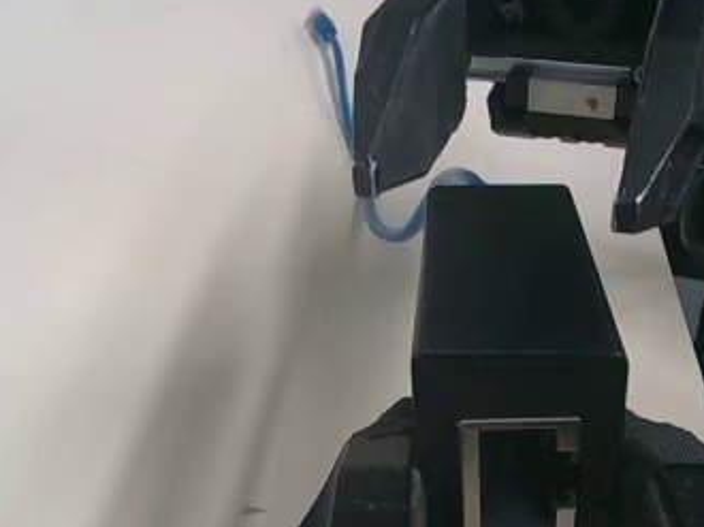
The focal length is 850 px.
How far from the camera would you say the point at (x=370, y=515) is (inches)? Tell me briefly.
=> Around 2.7 inches.
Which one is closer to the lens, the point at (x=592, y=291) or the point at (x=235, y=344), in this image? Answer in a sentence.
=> The point at (x=592, y=291) is in front.
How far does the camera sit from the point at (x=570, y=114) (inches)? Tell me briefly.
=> Roughly 7.2 inches.
